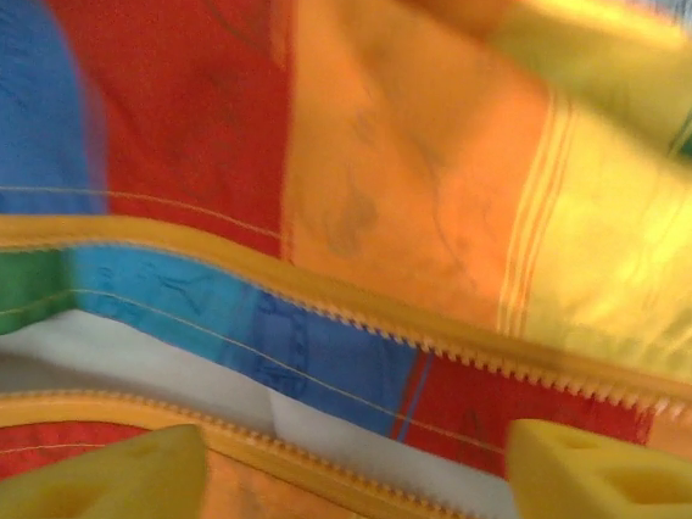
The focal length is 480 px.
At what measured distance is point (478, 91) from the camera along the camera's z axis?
0.10 metres

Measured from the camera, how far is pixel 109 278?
13.6 cm

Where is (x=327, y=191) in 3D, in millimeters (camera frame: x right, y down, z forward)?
(-4, -16, 111)

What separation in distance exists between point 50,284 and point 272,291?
0.209 feet

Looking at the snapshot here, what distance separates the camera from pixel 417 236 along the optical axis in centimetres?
11.2

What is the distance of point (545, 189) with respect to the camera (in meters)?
0.10

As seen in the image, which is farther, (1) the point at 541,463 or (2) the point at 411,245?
(2) the point at 411,245

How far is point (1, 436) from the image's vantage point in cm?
12.4

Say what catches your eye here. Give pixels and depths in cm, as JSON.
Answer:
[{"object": "orange zipper", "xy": [446, 338], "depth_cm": 11.5}, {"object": "pale strip", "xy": [141, 367], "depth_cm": 13.8}]

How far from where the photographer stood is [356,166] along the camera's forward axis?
10.8 cm

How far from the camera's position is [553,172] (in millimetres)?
104

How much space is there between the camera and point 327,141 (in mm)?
108

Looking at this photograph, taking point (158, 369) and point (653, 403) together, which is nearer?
point (653, 403)

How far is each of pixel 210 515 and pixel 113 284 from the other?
2.78 inches

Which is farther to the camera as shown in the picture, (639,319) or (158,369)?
(158,369)

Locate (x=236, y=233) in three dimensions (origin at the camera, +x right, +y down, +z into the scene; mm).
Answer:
(-28, -7, 121)
